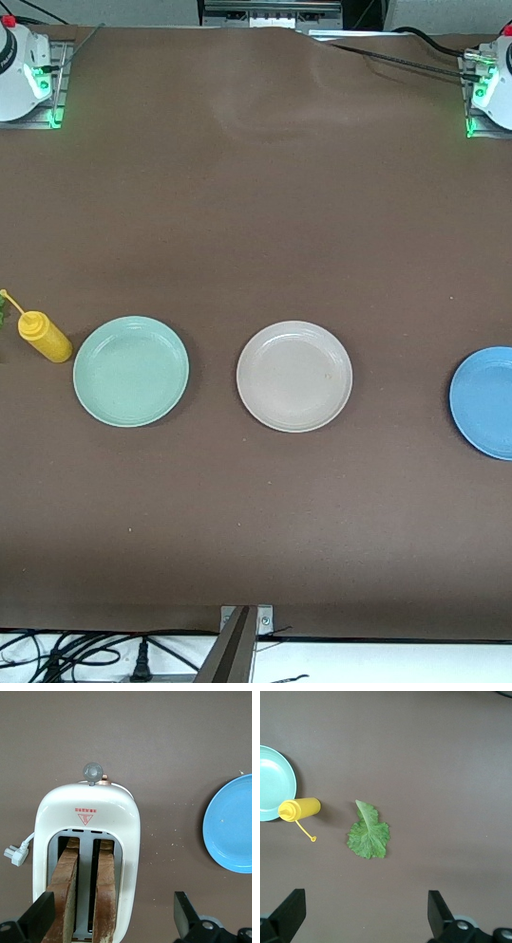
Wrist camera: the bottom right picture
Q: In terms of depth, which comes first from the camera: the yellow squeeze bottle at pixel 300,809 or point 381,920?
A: The nearer one is the yellow squeeze bottle at pixel 300,809.
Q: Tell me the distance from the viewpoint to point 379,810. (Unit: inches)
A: Roughly 22.7 inches.
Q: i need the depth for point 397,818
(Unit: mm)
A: 578 millimetres or so.
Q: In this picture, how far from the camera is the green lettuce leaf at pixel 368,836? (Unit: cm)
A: I'd say 56.6 centimetres.
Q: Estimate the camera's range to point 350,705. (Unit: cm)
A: Around 53.7 centimetres.
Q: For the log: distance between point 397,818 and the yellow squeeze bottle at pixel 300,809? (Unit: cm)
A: About 25.4 centimetres, straight-line.
